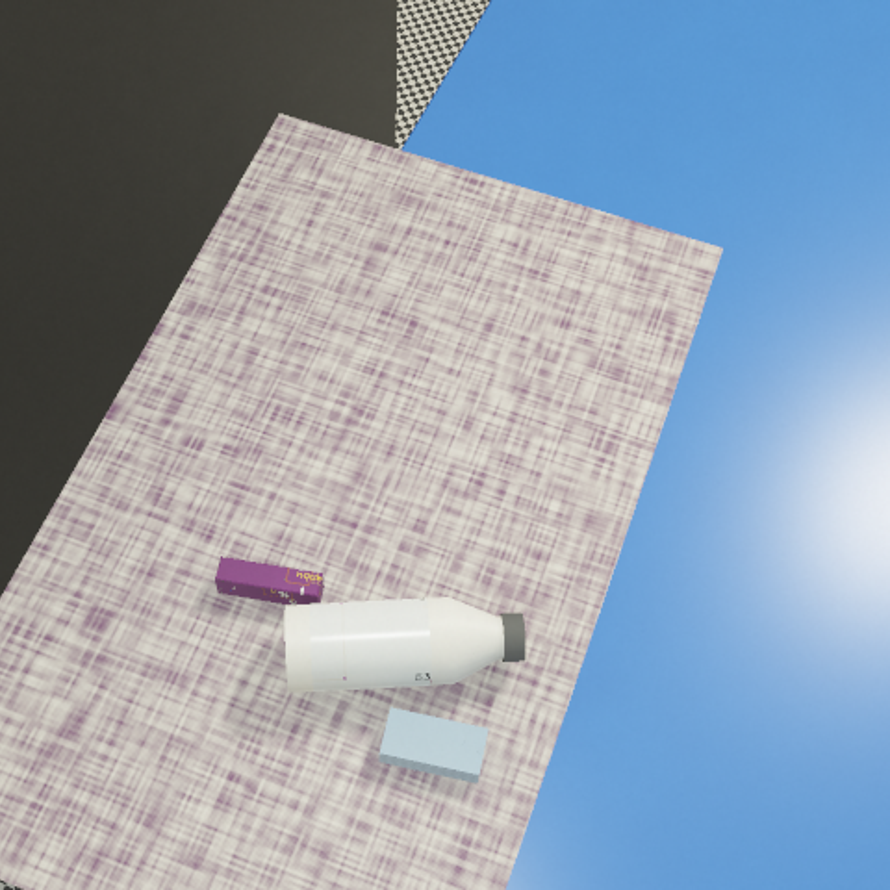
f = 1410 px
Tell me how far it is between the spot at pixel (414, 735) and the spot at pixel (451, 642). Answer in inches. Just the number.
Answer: 2.4
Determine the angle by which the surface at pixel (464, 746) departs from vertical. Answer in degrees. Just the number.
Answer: 90
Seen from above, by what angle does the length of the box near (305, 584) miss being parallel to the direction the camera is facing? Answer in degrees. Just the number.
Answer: 84
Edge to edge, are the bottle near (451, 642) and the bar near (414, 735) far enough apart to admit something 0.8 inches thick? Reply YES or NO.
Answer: NO
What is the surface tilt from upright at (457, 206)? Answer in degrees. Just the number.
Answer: 90
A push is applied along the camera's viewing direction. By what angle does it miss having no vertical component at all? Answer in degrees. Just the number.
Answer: 60
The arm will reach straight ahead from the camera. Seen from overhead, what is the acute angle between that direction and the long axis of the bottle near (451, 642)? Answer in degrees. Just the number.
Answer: 82
